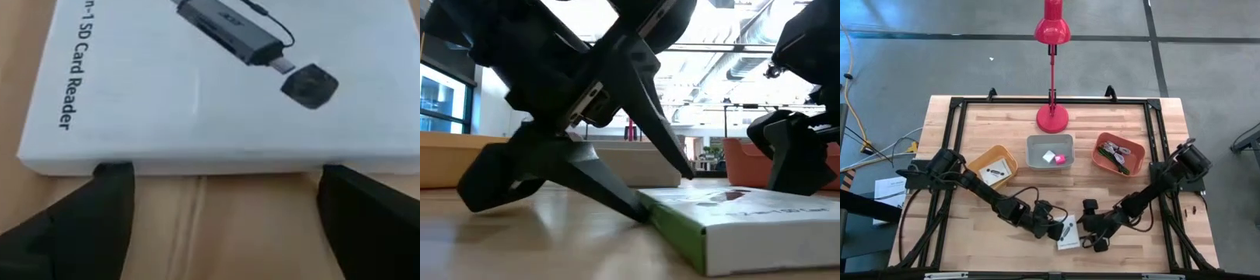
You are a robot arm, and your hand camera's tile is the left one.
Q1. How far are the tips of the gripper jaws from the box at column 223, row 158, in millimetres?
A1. 11 millimetres

